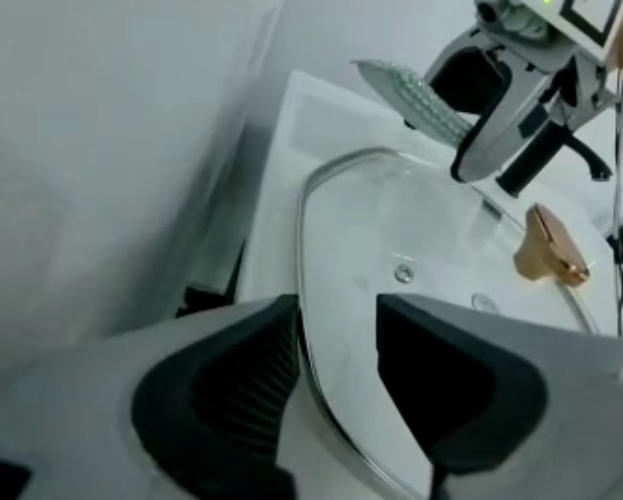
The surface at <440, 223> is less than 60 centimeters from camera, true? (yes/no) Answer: yes
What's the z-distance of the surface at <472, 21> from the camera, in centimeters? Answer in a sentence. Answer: In camera coordinates, the surface at <472, 21> has a depth of 25.2 centimeters.
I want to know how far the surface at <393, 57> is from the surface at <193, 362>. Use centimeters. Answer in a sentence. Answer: The surface at <393, 57> and the surface at <193, 362> are 38.9 centimeters apart.
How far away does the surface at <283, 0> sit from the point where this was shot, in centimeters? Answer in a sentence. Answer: The distance between the lens and the surface at <283, 0> is 24.0 centimeters.
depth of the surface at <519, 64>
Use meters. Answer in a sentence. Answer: The distance between the lens and the surface at <519, 64> is 0.139 meters.
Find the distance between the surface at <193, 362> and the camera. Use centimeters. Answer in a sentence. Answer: Along the camera's viewing axis, the surface at <193, 362> is 6.4 centimeters out.
